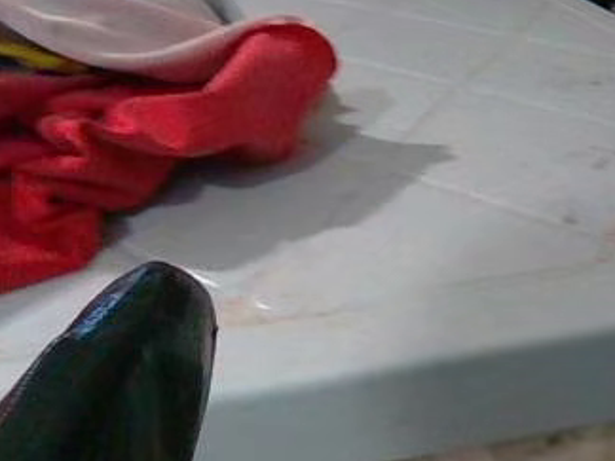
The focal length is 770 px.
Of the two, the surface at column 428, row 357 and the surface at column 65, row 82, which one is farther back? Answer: the surface at column 65, row 82
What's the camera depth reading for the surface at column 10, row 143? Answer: roughly 27.3 centimeters
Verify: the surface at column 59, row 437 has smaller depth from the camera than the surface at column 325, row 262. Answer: yes
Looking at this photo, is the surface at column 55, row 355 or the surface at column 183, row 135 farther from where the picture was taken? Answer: the surface at column 183, row 135
